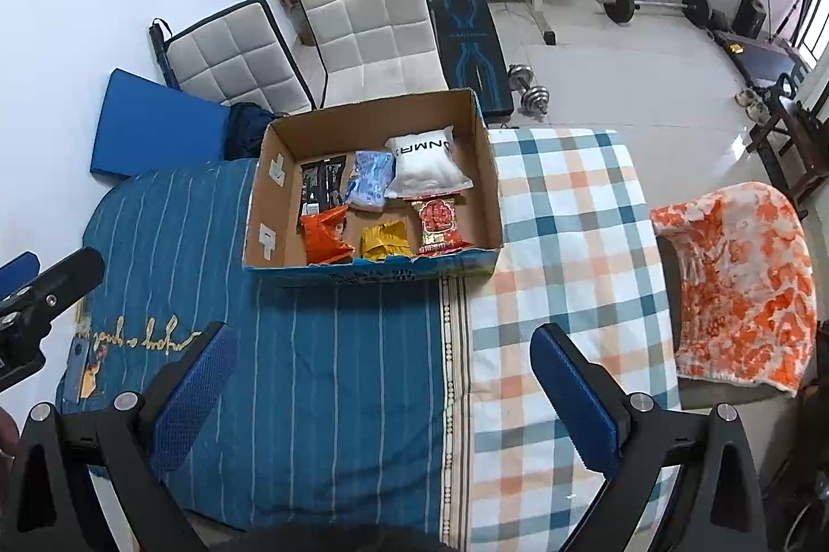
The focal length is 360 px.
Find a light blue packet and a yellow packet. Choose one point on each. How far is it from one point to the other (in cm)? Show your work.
Light blue packet: pixel (368, 177), depth: about 55.1 cm
Yellow packet: pixel (383, 240), depth: about 50.1 cm
Gap across the image: about 9.8 cm
Depth gap = 55.1 - 50.1 = 5.0 cm
Distance = sqrt(gap across the image^2 + depth gap^2) = sqrt(9.8^2 + 5.0^2) = 11.0 cm
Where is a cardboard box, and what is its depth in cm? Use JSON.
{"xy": [486, 154], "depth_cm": 47.0}
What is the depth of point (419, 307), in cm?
49.0
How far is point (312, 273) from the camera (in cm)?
45.7
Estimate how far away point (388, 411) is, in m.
0.436
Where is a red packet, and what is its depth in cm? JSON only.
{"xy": [436, 225], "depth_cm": 49.7}
